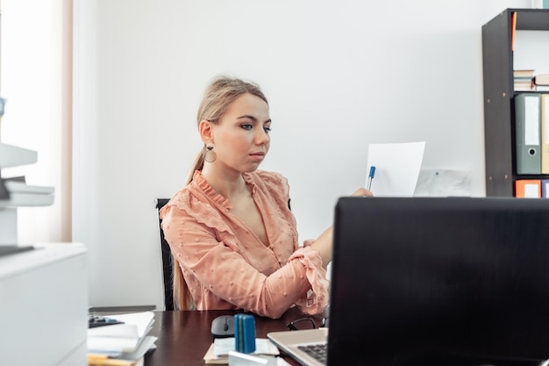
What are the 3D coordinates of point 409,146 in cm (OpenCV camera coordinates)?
(57, -15, 205)

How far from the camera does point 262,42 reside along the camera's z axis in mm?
2520

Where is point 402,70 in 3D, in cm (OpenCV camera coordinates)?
(68, -60, 260)

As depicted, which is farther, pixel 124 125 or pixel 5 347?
pixel 124 125

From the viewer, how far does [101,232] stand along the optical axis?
7.92ft

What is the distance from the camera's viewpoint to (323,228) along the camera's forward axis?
8.35ft

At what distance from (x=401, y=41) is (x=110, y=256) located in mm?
1865

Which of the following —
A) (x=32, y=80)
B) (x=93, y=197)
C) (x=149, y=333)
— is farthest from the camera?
(x=93, y=197)

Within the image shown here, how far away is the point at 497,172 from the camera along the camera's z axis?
2.46 m

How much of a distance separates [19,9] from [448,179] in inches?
83.1

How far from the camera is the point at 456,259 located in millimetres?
601

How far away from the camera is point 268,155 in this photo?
2.52 meters

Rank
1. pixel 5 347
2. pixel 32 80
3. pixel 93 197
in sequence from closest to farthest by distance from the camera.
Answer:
pixel 5 347
pixel 32 80
pixel 93 197

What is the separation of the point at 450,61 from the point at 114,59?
5.74ft

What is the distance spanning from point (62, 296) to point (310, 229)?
6.32ft

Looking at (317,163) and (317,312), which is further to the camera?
(317,163)

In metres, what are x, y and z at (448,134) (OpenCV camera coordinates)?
(0.93, -0.26, 2.61)

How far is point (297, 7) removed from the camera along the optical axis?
2539 millimetres

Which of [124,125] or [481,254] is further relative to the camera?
[124,125]

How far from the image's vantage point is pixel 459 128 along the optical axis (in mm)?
2615

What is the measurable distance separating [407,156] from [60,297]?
1637 mm

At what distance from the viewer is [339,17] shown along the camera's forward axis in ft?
8.41

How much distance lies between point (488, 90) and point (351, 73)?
2.35 ft
